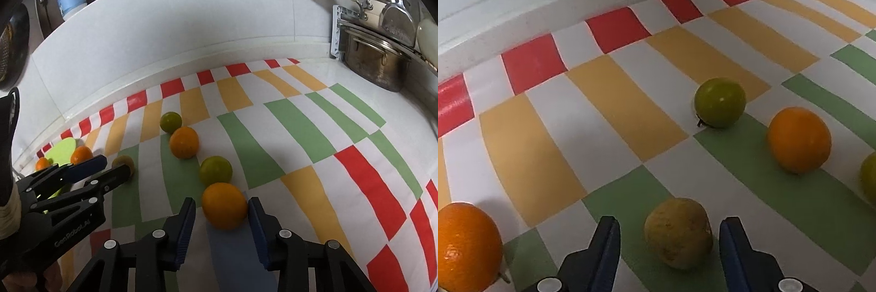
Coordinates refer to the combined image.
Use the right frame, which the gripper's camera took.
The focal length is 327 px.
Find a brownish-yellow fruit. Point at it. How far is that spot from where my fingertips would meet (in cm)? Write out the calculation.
Where the fingertips would meet: at (668, 227), depth ≈ 13.1 cm
Brownish-yellow fruit: at (679, 233), depth ≈ 11.7 cm
Ahead = object depth - fingertip depth = 11.7 - 13.1 = -1.4 cm
Right of the fingertips ≈ 0.4 cm
Down from the fingertips ≈ -0.1 cm
Straight-line distance = √(ahead² + right² + down²) = √((-1.4)² + 0.4² + (-0.1)²) = 1.5 cm
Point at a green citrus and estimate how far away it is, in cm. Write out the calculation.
Position in the image: (719, 102)
Opposite edges: (693, 103), (746, 103)
Size in pixels = 746 - 693 = 53 px
True size ≈ 2.9 cm
Depth = focal length · true size / size in pixels = 327 · 2.9 / 53 = 17.9 cm
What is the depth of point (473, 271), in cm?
10.5
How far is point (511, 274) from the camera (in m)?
0.13
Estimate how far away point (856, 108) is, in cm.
19.2
